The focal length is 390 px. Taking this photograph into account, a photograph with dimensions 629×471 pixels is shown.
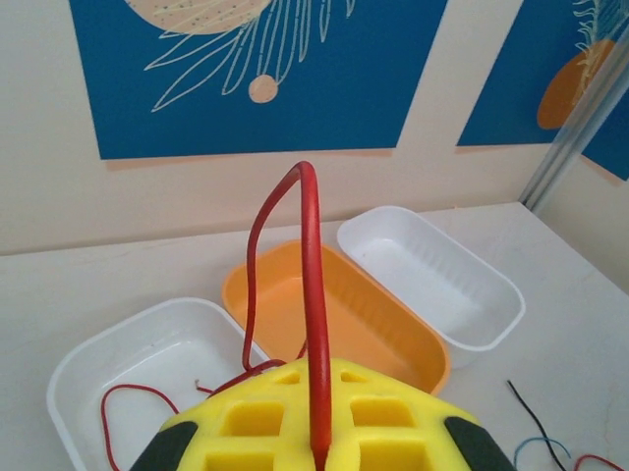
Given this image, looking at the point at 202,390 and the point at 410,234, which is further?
the point at 410,234

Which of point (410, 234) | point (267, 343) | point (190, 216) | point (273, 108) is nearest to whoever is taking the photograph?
point (267, 343)

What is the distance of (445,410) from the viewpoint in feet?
0.215

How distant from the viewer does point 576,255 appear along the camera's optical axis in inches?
27.78

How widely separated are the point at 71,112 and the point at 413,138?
0.464 meters

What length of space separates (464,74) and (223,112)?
14.04 inches

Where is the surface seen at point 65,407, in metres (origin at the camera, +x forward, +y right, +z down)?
(0.318, -0.207, 0.144)

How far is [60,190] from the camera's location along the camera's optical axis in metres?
0.453

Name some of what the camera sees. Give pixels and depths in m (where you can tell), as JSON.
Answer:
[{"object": "red cable", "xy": [313, 294]}, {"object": "smooth orange tub", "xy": [393, 339], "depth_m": 0.464}, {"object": "rounded white plastic tray", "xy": [74, 368], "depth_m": 0.334}]

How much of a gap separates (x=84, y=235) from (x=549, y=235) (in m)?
0.793

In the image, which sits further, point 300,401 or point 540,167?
point 540,167

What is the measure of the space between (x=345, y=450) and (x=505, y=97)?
27.55 inches

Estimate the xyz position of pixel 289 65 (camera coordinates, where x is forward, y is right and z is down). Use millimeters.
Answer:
(459, -31, -202)

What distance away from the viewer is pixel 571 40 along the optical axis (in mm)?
600

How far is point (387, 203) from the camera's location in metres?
0.693

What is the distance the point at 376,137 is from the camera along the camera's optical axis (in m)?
0.584

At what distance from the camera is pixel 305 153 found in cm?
55.4

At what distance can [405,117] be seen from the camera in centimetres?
57.7
